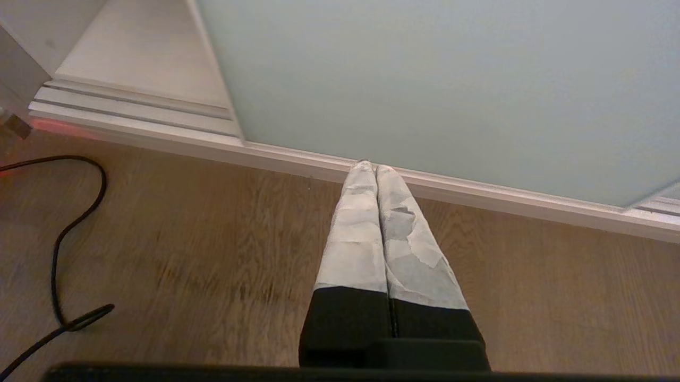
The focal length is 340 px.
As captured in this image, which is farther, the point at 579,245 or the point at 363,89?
the point at 579,245

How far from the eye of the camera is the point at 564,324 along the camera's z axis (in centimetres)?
67.3

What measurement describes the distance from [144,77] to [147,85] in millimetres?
25

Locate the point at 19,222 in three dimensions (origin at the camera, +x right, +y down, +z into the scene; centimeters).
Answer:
(-64.8, 6.2, 68.3)

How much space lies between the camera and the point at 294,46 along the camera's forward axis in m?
0.464

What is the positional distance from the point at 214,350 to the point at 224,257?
0.171 metres

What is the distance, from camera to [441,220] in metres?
0.741

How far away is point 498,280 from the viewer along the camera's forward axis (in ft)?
2.290

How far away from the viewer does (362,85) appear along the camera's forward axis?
1.655ft

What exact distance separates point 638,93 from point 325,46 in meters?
0.416

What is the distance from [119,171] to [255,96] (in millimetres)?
399

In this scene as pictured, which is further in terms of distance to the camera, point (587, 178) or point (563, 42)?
point (587, 178)

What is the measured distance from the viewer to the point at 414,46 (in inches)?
16.81

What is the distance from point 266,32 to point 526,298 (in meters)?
0.683

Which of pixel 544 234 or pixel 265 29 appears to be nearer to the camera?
pixel 265 29

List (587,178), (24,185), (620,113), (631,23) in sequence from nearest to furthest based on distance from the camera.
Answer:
(631,23) → (620,113) → (587,178) → (24,185)

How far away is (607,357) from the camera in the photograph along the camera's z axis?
2.144ft

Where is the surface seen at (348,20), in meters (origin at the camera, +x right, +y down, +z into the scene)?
(0.010, -0.209, 0.414)

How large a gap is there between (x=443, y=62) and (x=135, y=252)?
0.654 meters

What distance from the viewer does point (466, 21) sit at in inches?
15.23

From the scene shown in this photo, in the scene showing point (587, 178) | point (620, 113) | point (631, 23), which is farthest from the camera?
point (587, 178)

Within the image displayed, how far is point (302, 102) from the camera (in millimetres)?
565

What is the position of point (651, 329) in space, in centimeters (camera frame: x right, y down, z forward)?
(62.7, 28.0, 68.2)
